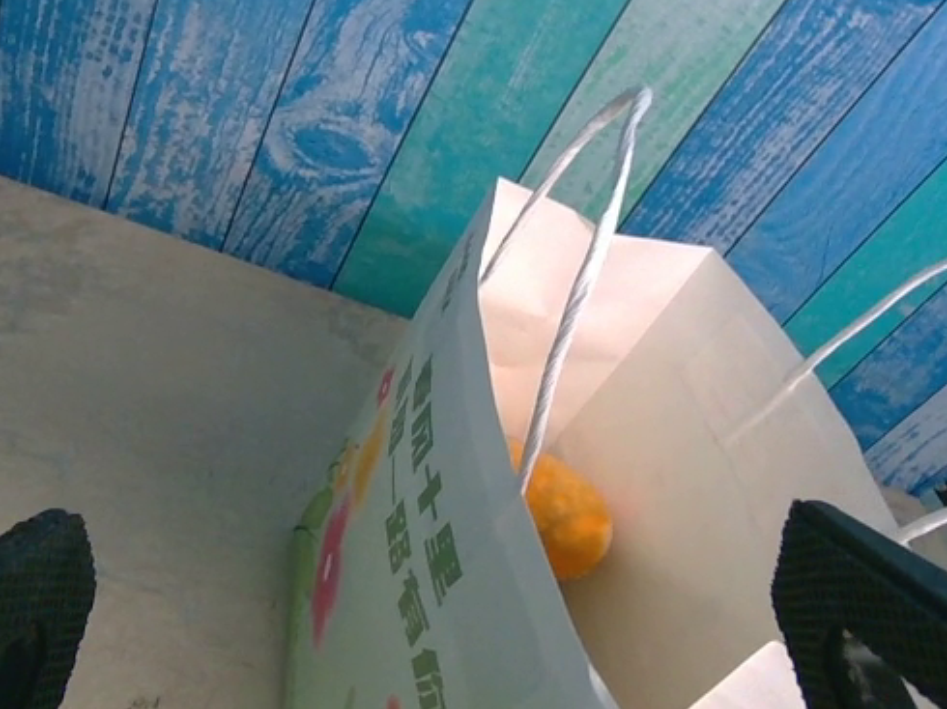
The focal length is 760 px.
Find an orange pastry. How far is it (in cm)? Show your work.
Location: (565, 520)
Edges: (549, 455), (591, 569)
Size in the image = √((591 − 549)² + (569 − 455)²) = 121 px
Physical size ≈ 5.4 cm
Depth = focal length × physical size ÷ size in the image = 760 × 5.4 ÷ 121 = 33.9 cm
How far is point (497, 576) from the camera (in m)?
0.192
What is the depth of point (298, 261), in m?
0.626
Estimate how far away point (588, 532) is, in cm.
34.4
